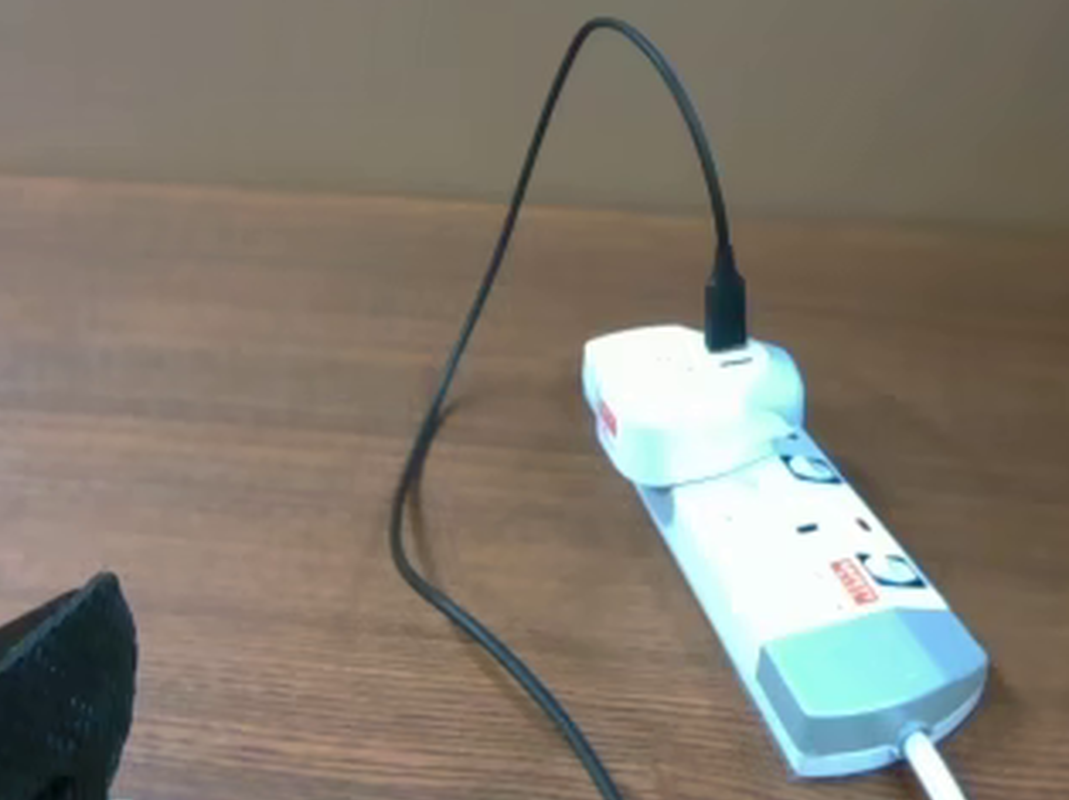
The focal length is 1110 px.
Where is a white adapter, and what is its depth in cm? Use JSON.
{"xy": [849, 641], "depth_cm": 31.1}
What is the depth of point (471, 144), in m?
0.64
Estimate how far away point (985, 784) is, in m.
0.30
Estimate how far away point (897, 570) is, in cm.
34.0
